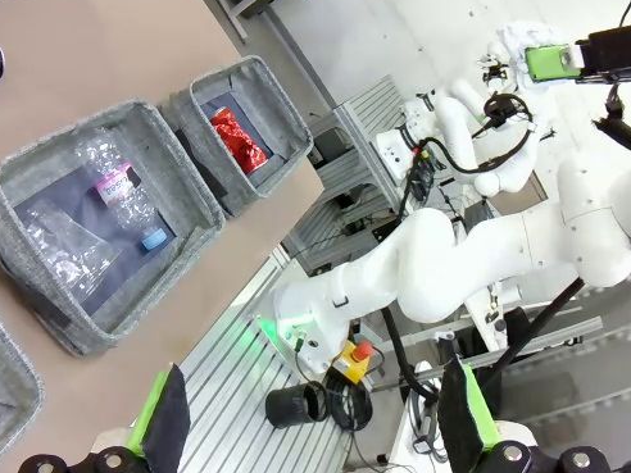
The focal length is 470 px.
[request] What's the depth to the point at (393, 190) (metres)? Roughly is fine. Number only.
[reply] 1.93
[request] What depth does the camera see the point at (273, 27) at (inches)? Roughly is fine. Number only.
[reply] 138
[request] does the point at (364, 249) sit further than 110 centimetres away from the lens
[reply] yes
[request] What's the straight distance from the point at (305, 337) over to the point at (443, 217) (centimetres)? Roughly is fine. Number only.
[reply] 38
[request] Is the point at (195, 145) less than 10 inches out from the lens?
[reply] no
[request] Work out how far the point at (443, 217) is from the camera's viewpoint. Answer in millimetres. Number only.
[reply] 880
